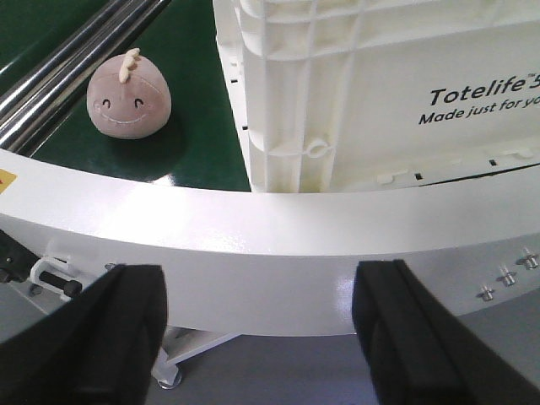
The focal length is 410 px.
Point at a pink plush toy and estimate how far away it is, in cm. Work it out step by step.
Pixel: (128, 96)
Endpoints: (110, 59), (144, 136)
Size in pixels = sqrt((144 - 110)**2 + (136 - 59)**2) = 84 px
Physical size ~ 8.1 cm
Distance from the camera = focal length * physical size / size in pixels = 410 * 8.1 / 84 = 39.5 cm
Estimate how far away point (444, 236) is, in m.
0.322
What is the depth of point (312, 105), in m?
0.294
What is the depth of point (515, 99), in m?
0.337
